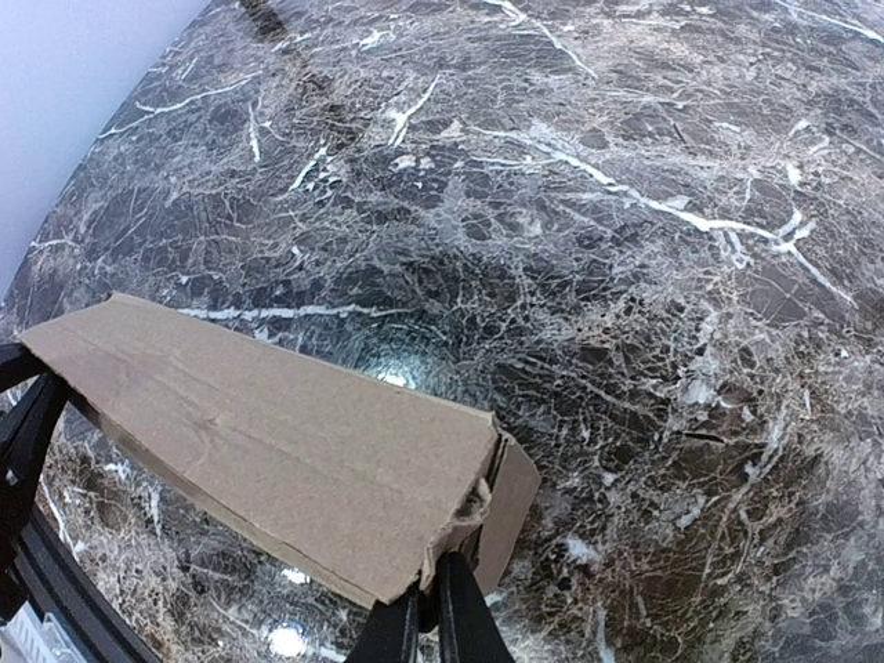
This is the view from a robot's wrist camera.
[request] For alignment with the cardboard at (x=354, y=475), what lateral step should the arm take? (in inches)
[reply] left: 0.7 inches
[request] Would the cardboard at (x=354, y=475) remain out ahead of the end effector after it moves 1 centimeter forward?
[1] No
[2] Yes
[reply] 2
